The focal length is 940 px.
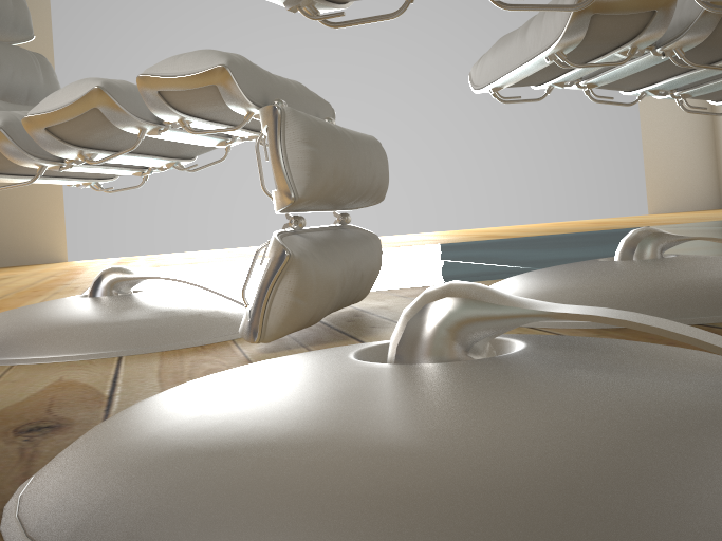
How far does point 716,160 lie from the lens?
779 centimetres

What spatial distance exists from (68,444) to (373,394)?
12.5 inches

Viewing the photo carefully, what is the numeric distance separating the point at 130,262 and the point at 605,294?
444cm

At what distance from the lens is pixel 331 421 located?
1.60 feet

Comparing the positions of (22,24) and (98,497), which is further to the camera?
(22,24)

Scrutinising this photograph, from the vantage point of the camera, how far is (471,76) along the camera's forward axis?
5.30ft

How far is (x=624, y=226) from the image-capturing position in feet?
16.6

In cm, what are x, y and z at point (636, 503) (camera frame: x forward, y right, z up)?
(40, 11, -10)

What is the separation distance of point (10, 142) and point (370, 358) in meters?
0.76

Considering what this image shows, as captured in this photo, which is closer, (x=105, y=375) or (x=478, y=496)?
(x=478, y=496)

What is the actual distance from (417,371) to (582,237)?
3.60 m

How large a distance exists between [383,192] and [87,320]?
1.78 ft

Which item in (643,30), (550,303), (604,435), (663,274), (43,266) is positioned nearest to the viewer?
(604,435)

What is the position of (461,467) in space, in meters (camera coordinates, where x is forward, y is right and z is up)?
(0.43, 0.04, -0.09)

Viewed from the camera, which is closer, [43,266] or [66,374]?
[66,374]

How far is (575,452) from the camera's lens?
43 cm

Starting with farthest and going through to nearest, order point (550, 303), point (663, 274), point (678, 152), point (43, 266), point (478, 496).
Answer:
1. point (678, 152)
2. point (43, 266)
3. point (663, 274)
4. point (550, 303)
5. point (478, 496)

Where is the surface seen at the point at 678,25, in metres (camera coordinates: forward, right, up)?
(1.19, 0.40, 0.31)

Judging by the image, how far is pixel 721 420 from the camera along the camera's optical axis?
18.6 inches

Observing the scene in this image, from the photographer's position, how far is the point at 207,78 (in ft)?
3.70

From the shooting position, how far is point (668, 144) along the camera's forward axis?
303 inches

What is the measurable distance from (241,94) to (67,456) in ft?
2.21

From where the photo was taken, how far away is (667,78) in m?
1.44
